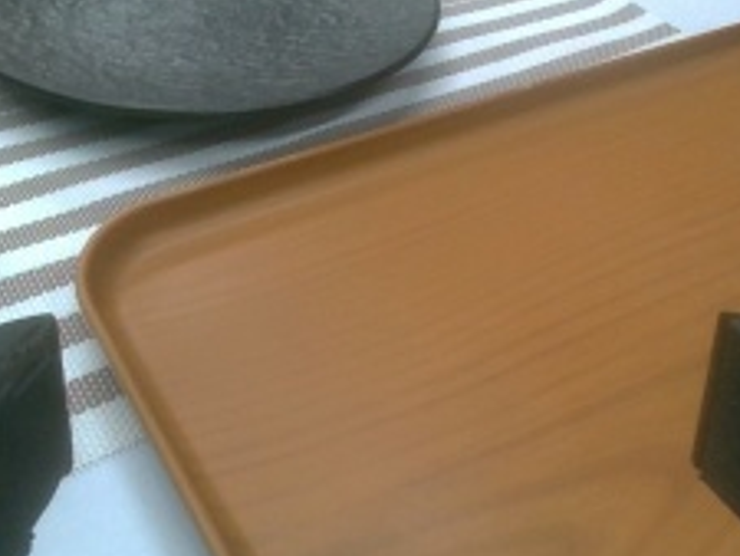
(1) For this image, determine the depth of point (34, 241). [centimetres] Round it.
Solution: 22 cm.
(2) For this image, determine the depth of point (208, 376). [centimetres] Round it.
Solution: 18 cm.
(3) For this image, determine the depth of point (409, 57). [centimetres] Round it.
Solution: 28 cm.
(4) For this image, determine the depth of point (258, 541). [centimetres] Round it.
Solution: 16 cm.
